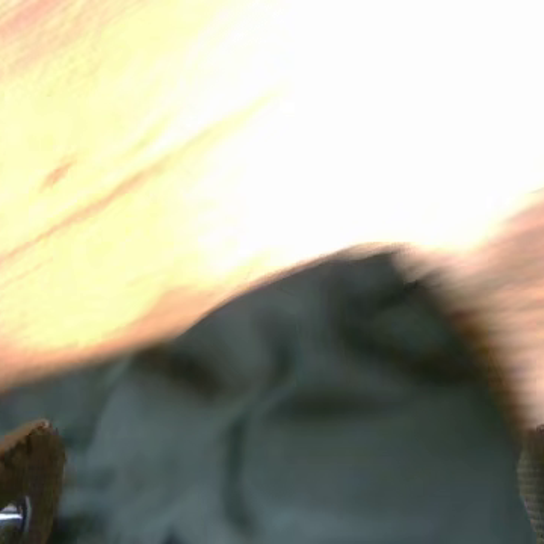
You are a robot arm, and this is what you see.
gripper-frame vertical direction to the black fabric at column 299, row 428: down
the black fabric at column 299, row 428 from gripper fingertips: 15.5 cm
